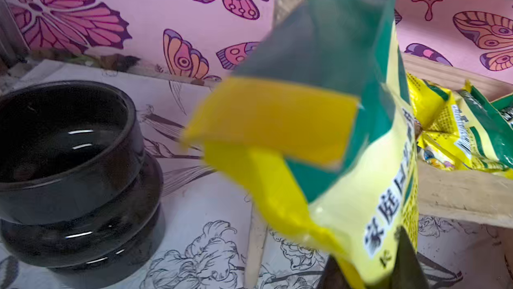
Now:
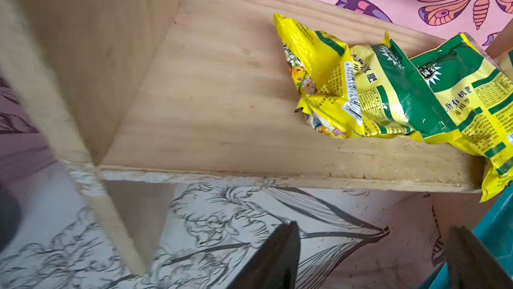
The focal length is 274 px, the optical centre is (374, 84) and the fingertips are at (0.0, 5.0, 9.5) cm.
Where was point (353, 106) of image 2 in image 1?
[464, 142]
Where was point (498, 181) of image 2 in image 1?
out of view
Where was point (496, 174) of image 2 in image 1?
out of view
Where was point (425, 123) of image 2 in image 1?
out of view
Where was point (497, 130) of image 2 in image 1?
out of view
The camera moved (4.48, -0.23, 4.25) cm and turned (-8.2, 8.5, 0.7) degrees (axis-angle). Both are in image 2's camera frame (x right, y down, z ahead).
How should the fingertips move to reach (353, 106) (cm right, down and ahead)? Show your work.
Match in image 1: (464, 142)
Lens distortion: small
Without the rotation = (464, 142) rotated by (8.2, -8.5, -0.7) degrees = (420, 100)
Parallax in x = 420 − 353 = 67 px
Pixels from centre = 420 − 374 = 46 px
Depth = (focal length × move right − pixels from centre × move ahead) / parallax = (274 × 4.48 − 46 × 4.25) / 67 = (1227.52 − 195.5) / 67 = 1032.02 / 67 = 15.4 cm
Right of the camera = (x − centre x) × depth / focal length = (353 − 374) × 15.4 / 274 = -1.2 cm
Down from the camera = (y − centre y) × depth / focal length = (106 − 84) × 15.4 / 274 = 1.2 cm
From the fingertips = (right, down, depth) − fingertips = (-1.2, 1.2, 15.4) − (0.0, 5.0, 9.5) = (-1.2, -3.8, 5.9) cm
Between the fingers? no
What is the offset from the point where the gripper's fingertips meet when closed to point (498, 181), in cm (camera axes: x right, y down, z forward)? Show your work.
Match in image 1: out of view, so can't triangulate
Estimated depth ≈ 20.6 cm
Right of the camera ≈ 9.4 cm
Down from the camera ≈ 6.8 cm
From the fingertips = (right, down, depth) − fingertips = (9.4, 6.8, 20.6) − (0.0, 5.0, 9.5) = (9.4, 1.8, 11.1) cm
Between the fingers? no
